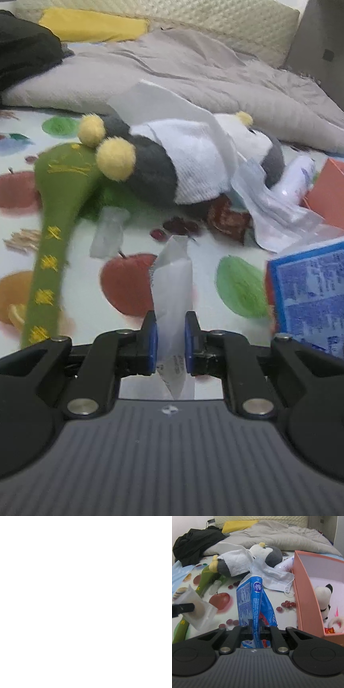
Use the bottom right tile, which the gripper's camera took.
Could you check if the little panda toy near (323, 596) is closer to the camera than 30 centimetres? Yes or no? yes
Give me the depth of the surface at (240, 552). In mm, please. 350
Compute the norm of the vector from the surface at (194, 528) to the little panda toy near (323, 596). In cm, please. 241.8
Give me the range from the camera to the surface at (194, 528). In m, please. 1.302
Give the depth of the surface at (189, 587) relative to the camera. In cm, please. 18.2
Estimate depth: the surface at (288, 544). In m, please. 0.560
